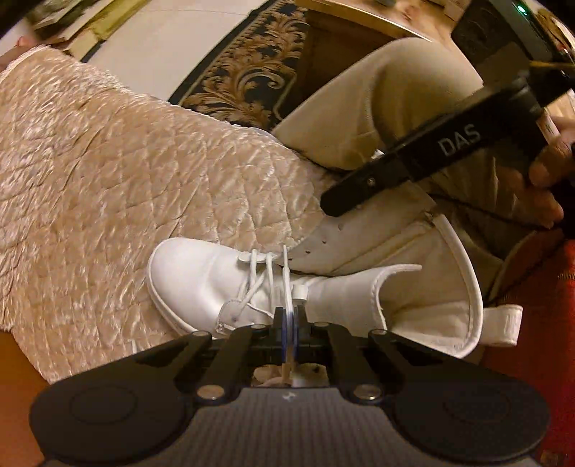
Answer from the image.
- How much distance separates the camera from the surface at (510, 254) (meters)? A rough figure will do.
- The surface at (510, 254) sits about 0.21 m away.
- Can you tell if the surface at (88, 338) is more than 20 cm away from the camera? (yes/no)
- yes
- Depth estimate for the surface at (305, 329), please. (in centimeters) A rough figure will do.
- Estimated at 11 cm.
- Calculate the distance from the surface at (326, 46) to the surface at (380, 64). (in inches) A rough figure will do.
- It's about 13 in.
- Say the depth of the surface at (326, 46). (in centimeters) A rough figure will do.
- Maybe 44 cm.
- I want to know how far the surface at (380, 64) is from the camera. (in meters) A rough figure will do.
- Around 0.21 m.
